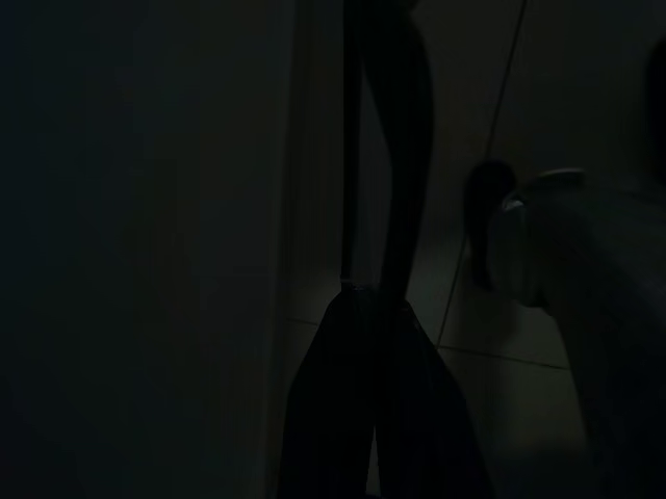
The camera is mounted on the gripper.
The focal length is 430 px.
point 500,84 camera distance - 54.8 centimeters
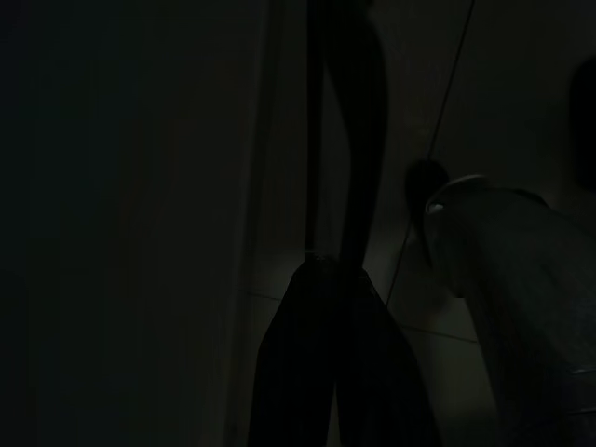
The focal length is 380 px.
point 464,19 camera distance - 53.8 centimeters
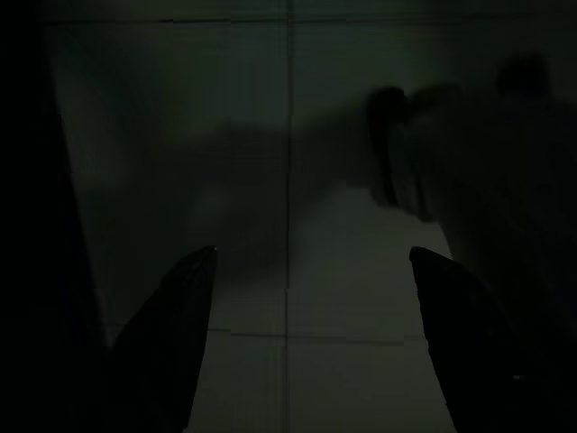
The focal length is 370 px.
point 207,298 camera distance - 9.9 centimeters
